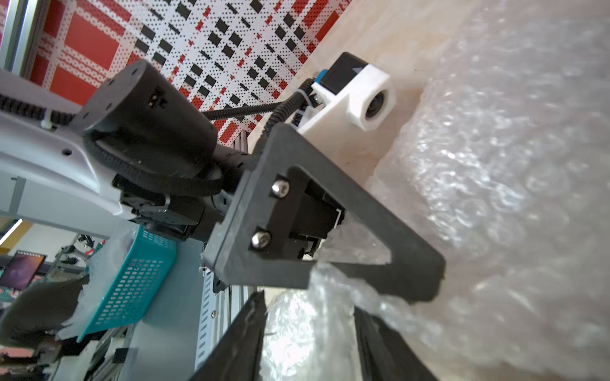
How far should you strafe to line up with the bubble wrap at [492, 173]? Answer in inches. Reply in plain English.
Laterally, the bubble wrap at [492, 173] lies away from the gripper tips by 2.7 inches right.

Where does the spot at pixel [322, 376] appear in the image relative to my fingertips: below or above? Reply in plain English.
The spot at pixel [322, 376] appears below the fingertips in the image.

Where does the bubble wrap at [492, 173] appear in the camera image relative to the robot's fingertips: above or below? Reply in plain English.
In the camera image, the bubble wrap at [492, 173] is above the robot's fingertips.

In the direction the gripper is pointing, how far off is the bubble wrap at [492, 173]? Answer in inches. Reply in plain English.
The forward offset of the bubble wrap at [492, 173] from the gripper's fingertips along the gripper's axis is 0.4 inches.

